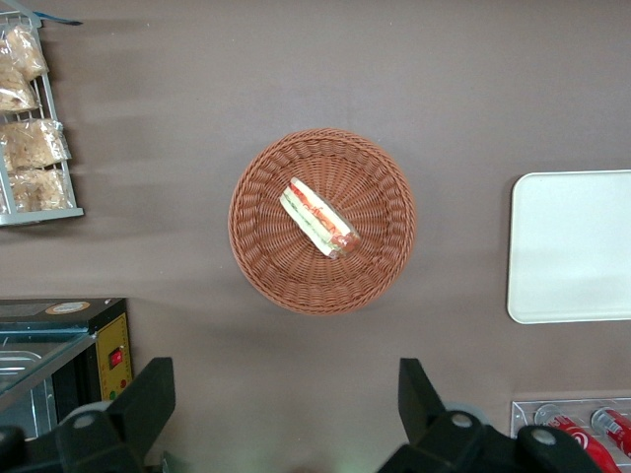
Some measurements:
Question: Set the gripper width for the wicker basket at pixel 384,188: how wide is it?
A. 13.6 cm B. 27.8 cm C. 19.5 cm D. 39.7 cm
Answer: B. 27.8 cm

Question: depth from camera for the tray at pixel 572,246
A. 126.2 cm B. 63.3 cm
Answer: B. 63.3 cm

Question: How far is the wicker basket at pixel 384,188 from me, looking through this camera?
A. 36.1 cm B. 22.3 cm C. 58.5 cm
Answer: C. 58.5 cm

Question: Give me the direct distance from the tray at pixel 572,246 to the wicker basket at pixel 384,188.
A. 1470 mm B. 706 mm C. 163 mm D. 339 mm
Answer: D. 339 mm

